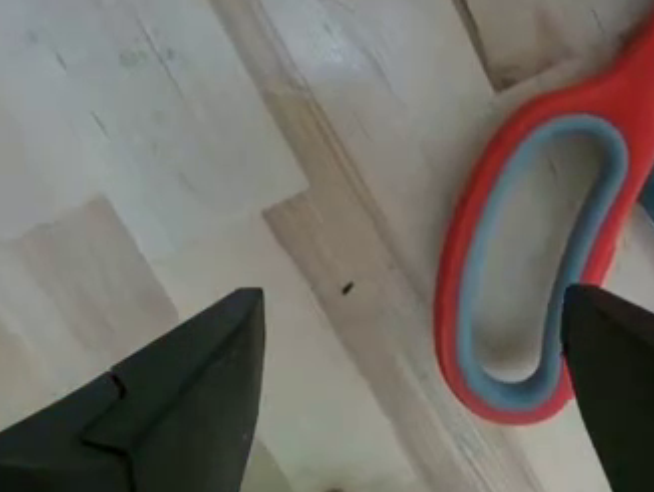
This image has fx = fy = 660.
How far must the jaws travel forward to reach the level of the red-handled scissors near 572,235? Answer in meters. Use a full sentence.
The approach-axis offset between the TCP and the red-handled scissors near 572,235 is 0.028 m.
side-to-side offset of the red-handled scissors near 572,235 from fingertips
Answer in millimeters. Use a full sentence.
The lateral shift required before the jaws line up with the red-handled scissors near 572,235 is 32 mm to the right.
